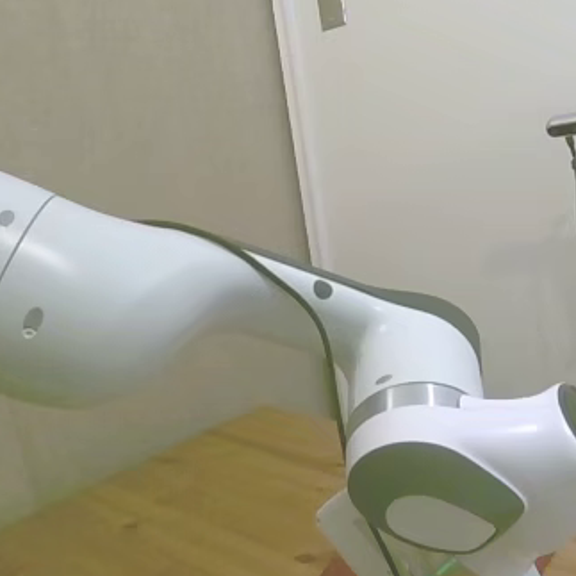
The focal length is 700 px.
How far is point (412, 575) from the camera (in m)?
0.529
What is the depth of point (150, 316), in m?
0.363
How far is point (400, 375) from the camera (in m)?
0.449
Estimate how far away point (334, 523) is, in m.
0.583
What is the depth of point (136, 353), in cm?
36.4
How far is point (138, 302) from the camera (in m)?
0.356
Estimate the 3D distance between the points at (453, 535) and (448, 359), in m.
0.112
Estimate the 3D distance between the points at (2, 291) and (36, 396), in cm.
6.0
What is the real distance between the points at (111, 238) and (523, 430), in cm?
25.8
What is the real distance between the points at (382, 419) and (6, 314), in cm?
21.2
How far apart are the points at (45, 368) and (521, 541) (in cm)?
30.4
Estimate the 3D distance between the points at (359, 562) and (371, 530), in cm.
3.5
